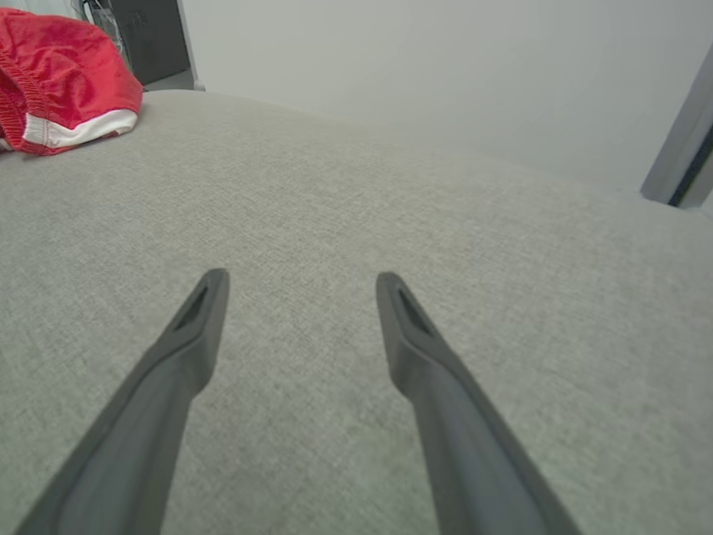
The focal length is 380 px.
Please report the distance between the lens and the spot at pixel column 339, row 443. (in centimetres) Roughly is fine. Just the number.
11
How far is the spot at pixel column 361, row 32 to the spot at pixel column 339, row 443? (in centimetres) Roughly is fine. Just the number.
66
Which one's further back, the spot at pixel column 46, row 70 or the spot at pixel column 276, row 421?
spot at pixel column 46, row 70
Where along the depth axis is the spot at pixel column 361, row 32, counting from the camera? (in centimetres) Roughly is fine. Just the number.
61
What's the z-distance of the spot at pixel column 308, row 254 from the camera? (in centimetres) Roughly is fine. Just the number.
18
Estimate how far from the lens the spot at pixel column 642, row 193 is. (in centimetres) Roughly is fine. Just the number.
50
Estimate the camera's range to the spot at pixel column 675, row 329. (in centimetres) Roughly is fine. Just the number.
15
